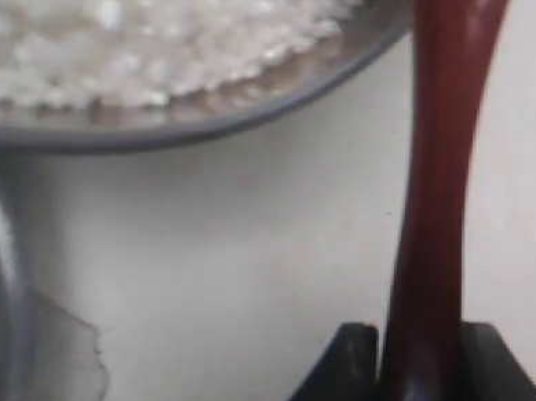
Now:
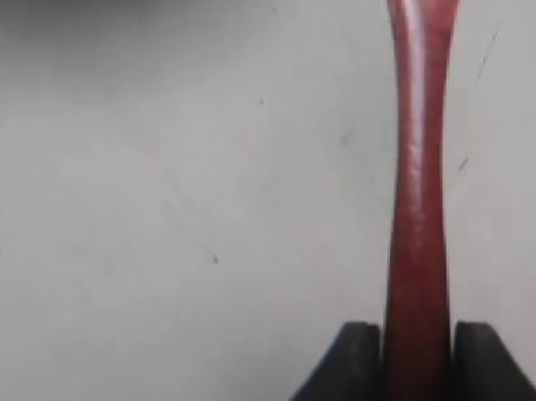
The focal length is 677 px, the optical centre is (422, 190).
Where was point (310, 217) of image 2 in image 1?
hidden
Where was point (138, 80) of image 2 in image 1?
[271, 211]
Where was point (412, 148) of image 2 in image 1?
moved
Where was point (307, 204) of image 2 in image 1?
hidden
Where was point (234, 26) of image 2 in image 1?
[372, 137]
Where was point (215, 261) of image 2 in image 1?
hidden
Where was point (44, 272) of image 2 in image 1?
out of view
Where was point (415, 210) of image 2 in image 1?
moved
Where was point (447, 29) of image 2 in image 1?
moved
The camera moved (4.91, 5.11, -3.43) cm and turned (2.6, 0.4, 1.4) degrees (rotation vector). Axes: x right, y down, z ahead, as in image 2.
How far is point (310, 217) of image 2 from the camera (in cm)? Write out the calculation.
Same point in image 1: hidden, so can't triangulate
Estimated depth ~ 28.9 cm
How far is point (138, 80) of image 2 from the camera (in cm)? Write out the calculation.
Same point in image 1: (271, 211)
Lens distortion: small
Without the rotation = (271, 211) rotated by (-2.6, -0.4, -1.4) degrees = (267, 246)
Shift in y = 246 - 80 = 166 px
Pixels from centre = 246 - 190 = 56 px
Depth = (focal length * move down - pixels from centre * move ahead) / shift = (677 * 5.11 - 56 * (-3.43)) / 166 = (3459.47 - (-192.08)) / 166 = 3651.55 / 166 = 22.0 cm
